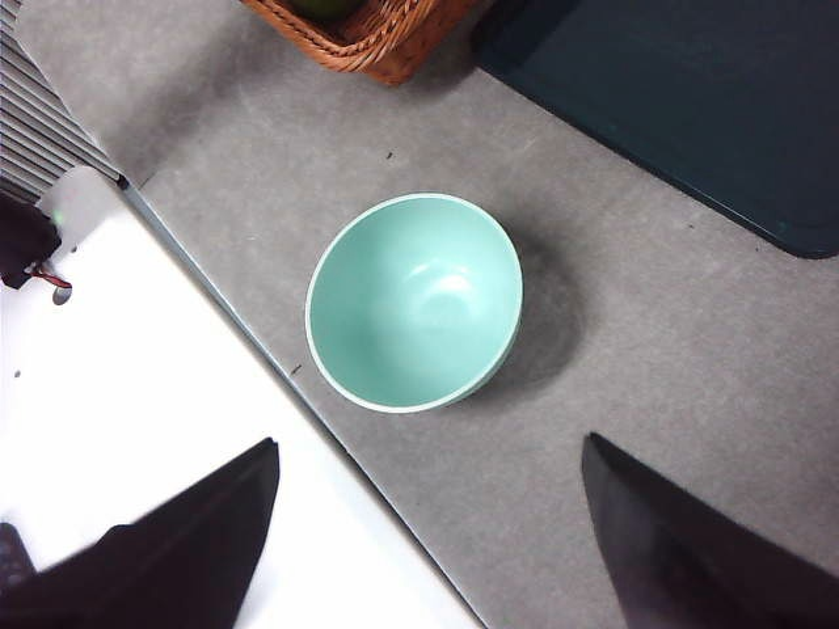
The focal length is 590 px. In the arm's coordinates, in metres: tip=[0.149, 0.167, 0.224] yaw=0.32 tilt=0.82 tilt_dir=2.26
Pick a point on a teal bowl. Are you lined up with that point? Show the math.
Teal bowl: at (413, 302)
Spot straight below the gripper: (572, 512)
Offset right in the picture ≈ -0.082 m
Offset up in the picture ≈ 0.121 m
Picture right, in the arm's axes = (cos(yaw), sin(yaw)) = (cos(0.32), sin(0.32)) = (0.949, 0.315)
Picture up, in the arm's axes = (-sin(yaw), cos(yaw)) = (-0.315, 0.949)
Move = offset right × picture right + offset up × picture up = -0.082 × (0.949, 0.315) + 0.121 × (-0.315, 0.949) = (-0.116, 0.089) m
New position = tip + move = (0.149, 0.167) + (-0.116, 0.089) = (0.033, 0.256) m
Distance to move = √((-0.116)² + 0.089²) = 0.146 m
Lined up (within 0.02 m)? 0.146 ≥ 0.02, so no
